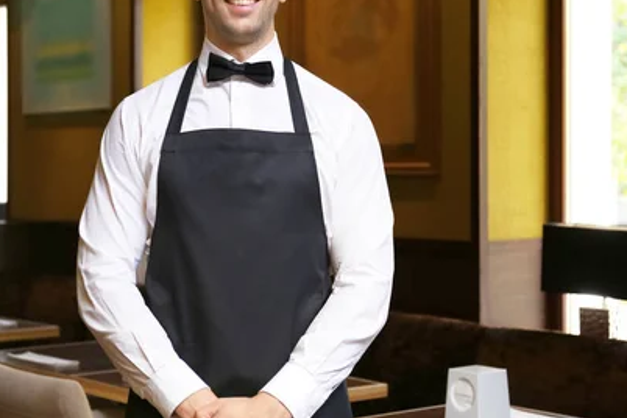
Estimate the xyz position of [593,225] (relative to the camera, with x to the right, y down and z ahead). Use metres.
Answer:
(1.01, 0.06, 4.88)

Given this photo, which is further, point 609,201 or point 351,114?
point 609,201

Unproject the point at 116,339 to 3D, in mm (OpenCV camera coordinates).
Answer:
(-290, 192, 1971)

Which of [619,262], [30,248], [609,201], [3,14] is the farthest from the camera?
[3,14]

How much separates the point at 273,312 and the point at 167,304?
0.53 ft

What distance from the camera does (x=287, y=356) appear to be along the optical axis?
2022 mm

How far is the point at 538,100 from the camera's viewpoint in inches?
216

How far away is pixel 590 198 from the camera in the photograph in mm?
5399

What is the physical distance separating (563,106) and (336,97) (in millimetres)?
3513

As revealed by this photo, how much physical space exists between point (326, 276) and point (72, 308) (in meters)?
4.78

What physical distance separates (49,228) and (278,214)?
19.0ft

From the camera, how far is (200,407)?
1.92 m

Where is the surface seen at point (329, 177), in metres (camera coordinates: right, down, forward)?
(0.03, -0.05, 2.06)

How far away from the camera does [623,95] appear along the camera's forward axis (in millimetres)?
5232

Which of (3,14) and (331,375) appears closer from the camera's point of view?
(331,375)

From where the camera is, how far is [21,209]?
8069mm

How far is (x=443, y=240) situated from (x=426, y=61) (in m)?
0.73

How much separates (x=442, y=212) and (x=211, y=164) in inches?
138

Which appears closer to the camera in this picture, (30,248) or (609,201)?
(609,201)

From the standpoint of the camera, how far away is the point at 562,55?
547 cm

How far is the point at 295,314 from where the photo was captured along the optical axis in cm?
202

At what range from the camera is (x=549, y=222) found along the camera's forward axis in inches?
218

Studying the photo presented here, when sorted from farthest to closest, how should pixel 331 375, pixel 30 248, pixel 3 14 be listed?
1. pixel 3 14
2. pixel 30 248
3. pixel 331 375
